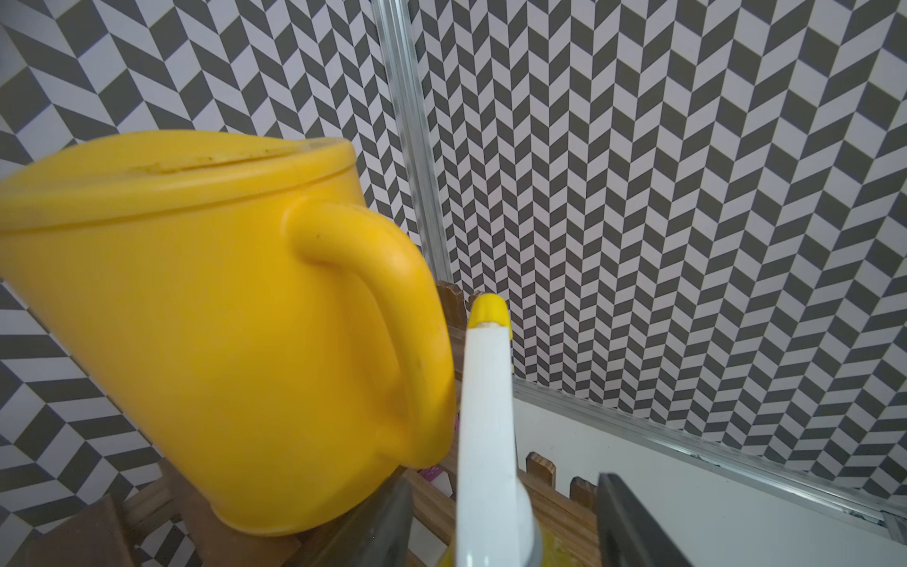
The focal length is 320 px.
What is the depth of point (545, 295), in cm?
51.3
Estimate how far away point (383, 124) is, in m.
0.456
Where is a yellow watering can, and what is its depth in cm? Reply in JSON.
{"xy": [196, 319], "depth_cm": 8.0}
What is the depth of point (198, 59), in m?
0.276
